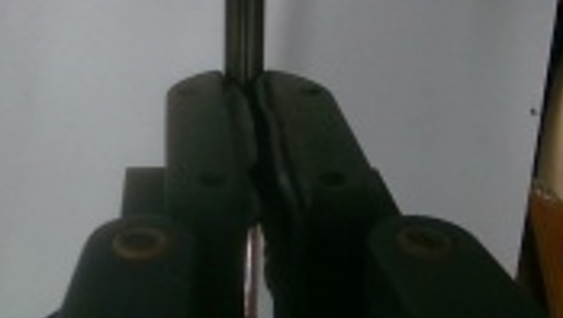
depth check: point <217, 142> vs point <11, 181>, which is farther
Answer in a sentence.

Point <11, 181> is deeper.

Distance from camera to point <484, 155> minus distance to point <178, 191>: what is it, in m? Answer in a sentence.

Point <484, 155> is farther by 0.134 m.

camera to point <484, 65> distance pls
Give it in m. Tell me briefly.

Estimated at 0.215 m.

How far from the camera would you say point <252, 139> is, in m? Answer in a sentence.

I'd say 0.094 m.

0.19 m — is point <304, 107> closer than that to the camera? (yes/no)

Yes.

